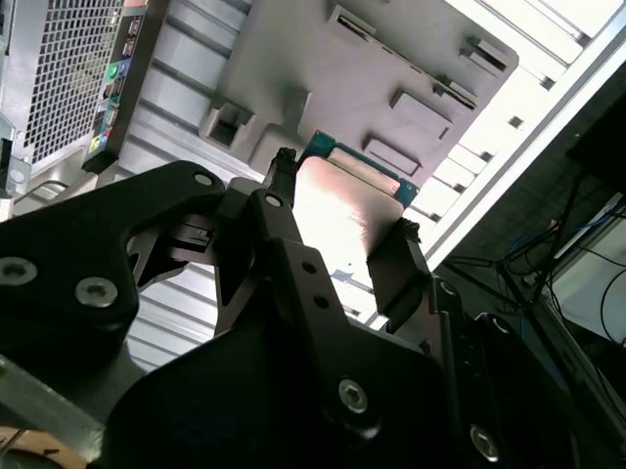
Weighing the cpu seen at <333, 195> against the case seen at <68, 68> for camera distance, the nearer is the cpu.
Behind the fixture plate seen at <323, 59>, at a greater camera distance, sits point <167, 149>, by 5.6cm.
The distance between the lens and point <215, 21> is 32.8cm.
